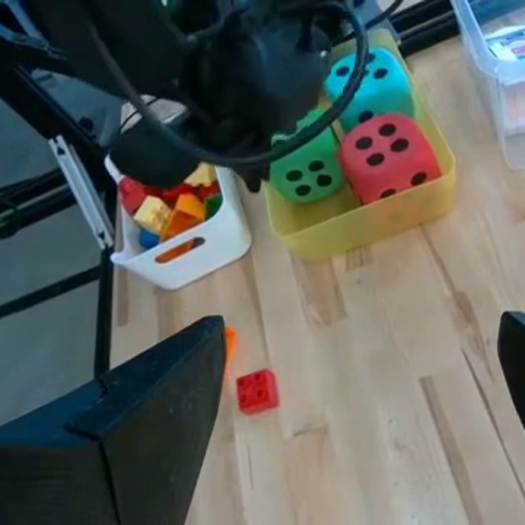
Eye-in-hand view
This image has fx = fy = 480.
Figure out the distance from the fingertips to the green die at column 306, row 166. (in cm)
41.0 cm
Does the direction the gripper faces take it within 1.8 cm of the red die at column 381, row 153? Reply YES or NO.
NO
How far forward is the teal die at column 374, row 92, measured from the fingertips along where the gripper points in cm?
43.4 cm
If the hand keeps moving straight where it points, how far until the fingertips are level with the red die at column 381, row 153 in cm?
35.6 cm
